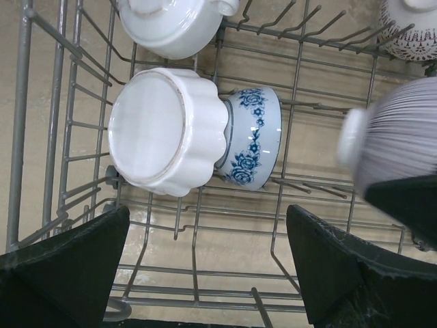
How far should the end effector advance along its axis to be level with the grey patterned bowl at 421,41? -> 21.1 centimetres
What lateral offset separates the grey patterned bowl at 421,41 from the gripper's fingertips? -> 22.8 centimetres right
